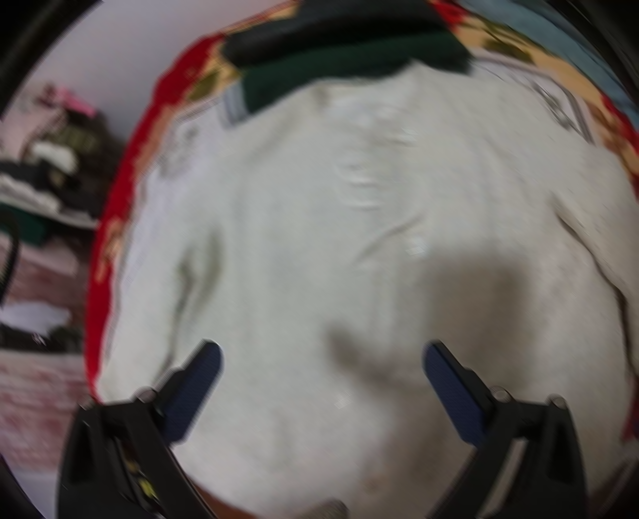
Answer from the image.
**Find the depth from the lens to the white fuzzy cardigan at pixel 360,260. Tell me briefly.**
0.213 metres.

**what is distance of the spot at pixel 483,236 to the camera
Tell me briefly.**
Roughly 0.177 metres from the viewpoint.

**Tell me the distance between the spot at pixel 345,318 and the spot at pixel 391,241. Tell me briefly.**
0.078 metres or so.

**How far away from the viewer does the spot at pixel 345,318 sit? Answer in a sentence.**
It's about 0.205 metres away.

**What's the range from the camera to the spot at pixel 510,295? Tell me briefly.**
Estimated at 0.159 metres.

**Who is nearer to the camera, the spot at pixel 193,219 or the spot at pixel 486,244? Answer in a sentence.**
It's the spot at pixel 486,244.

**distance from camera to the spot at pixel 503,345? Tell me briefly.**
Depth: 0.153 metres.

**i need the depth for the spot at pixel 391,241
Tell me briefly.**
0.206 metres.

